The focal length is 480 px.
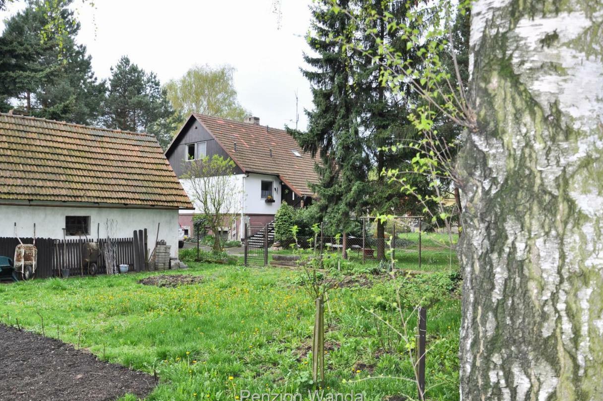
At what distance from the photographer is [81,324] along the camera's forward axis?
300 inches

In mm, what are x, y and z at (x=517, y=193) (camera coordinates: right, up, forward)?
(842, 26, 1855)

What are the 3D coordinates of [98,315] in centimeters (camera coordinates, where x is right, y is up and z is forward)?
(-364, -205, 853)

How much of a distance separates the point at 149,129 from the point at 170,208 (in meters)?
25.6

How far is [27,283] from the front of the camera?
12.8 m

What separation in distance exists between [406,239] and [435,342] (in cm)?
2049

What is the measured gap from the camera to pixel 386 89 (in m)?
17.1

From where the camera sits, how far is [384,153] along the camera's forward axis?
17242mm

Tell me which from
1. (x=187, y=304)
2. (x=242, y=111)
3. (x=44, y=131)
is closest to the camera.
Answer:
(x=187, y=304)

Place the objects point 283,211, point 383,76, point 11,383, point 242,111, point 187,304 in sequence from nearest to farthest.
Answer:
point 383,76 → point 11,383 → point 187,304 → point 283,211 → point 242,111

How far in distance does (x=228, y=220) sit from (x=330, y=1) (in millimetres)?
24442

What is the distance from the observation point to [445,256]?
65.2 feet

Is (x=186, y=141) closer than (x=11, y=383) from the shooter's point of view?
No

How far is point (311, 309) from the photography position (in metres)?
7.82

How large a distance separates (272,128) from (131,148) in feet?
58.3

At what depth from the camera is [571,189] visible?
177cm

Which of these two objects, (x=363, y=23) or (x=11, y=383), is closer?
(x=363, y=23)

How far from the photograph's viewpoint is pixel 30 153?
15794mm

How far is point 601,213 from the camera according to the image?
175 centimetres

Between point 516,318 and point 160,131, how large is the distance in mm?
41799

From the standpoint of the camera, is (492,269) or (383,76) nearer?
(492,269)

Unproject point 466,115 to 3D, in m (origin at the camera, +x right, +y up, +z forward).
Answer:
(0.70, 0.36, 2.04)

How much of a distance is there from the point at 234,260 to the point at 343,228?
446 centimetres
